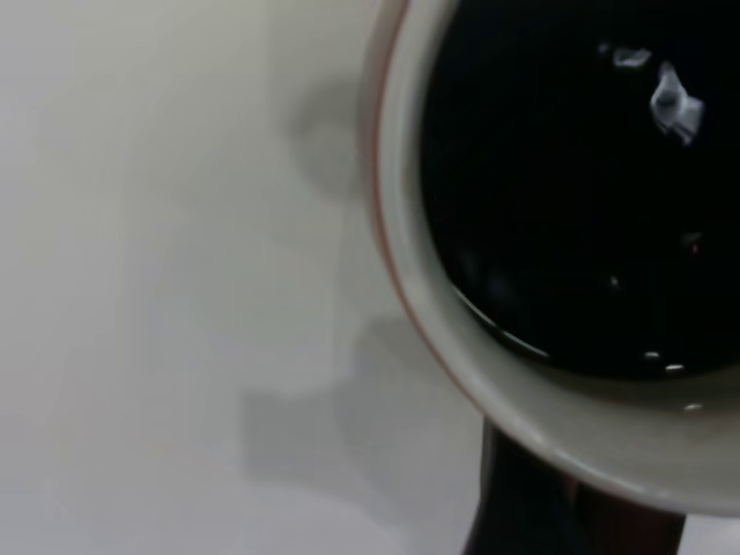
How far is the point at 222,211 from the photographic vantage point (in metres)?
0.18

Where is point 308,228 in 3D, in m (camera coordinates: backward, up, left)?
(-0.181, 0.015, 0.018)

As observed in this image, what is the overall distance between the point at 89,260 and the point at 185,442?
5.6cm

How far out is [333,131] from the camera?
0.17 meters

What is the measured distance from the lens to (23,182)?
0.18 meters

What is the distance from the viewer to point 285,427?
0.644 ft

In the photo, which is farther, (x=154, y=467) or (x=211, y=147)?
(x=154, y=467)

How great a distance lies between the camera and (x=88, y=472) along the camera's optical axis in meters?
0.20

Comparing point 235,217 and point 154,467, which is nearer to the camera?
point 235,217

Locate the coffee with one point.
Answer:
[577,174]

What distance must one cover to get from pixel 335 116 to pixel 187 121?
3.7 cm

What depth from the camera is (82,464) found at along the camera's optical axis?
0.669 ft

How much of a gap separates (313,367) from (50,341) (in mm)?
72

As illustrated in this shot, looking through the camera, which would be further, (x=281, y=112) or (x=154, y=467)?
(x=154, y=467)

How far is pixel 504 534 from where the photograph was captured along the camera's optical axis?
0.09 metres

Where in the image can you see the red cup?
(463, 347)

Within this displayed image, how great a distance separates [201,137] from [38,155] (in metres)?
0.04

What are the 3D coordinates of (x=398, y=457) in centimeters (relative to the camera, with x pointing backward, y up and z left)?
(-19.6, -4.7, -0.6)

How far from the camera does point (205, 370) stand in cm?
19.4
